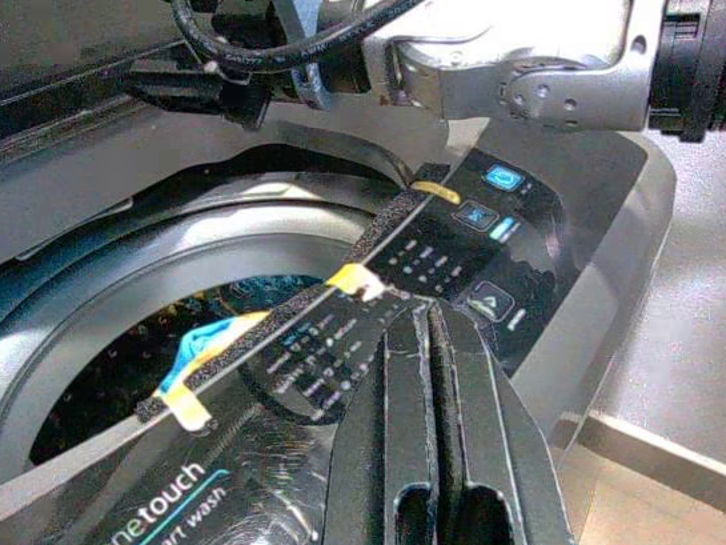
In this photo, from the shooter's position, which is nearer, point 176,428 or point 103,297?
point 176,428

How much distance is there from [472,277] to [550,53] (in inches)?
3.74

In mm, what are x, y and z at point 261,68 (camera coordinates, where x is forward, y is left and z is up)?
(201, 38, 78)

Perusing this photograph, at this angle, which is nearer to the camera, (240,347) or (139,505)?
(139,505)

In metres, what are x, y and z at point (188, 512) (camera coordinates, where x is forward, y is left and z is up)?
(0.165, 0.053, -0.073)

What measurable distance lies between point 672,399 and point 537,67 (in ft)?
2.55

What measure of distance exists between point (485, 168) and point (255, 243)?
302 mm

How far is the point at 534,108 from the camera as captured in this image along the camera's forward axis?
21.0 cm

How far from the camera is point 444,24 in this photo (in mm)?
203

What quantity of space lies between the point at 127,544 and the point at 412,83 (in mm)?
196

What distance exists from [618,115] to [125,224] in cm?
42.6

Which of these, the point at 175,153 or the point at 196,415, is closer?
the point at 196,415

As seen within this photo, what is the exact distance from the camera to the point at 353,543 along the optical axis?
6.5cm

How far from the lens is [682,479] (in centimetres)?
89.1

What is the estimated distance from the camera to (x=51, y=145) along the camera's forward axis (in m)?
0.38

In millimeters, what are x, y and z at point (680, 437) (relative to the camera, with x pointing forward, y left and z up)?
(853, -498, -259)

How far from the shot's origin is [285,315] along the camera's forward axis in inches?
8.60

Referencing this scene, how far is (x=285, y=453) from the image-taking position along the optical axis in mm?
181

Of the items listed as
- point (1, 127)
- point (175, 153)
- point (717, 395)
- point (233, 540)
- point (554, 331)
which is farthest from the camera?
point (717, 395)

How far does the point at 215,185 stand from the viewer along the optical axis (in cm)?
51.9

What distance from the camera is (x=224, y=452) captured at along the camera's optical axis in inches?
7.05

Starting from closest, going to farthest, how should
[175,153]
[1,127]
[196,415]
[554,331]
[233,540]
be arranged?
1. [233,540]
2. [196,415]
3. [554,331]
4. [1,127]
5. [175,153]

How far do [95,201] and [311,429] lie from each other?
318mm
